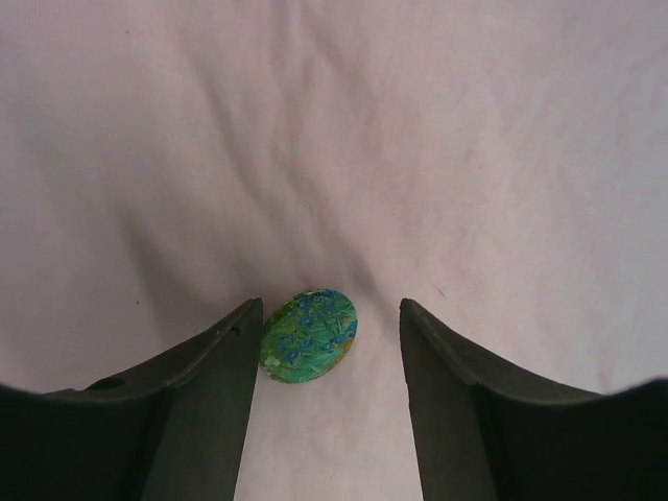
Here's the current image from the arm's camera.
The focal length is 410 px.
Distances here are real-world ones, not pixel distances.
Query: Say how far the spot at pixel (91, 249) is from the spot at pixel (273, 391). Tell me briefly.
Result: They're about 3.5 inches apart.
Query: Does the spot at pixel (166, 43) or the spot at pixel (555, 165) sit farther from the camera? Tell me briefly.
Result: It's the spot at pixel (555, 165).
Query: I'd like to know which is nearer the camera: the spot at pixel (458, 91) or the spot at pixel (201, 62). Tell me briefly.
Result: Should be the spot at pixel (201, 62).
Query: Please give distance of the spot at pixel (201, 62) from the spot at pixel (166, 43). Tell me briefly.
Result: Close to 0.4 inches.
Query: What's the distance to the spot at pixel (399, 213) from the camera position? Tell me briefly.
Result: 6.7 inches.
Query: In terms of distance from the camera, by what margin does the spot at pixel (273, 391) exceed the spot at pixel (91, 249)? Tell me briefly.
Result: Looks like 1.6 inches.
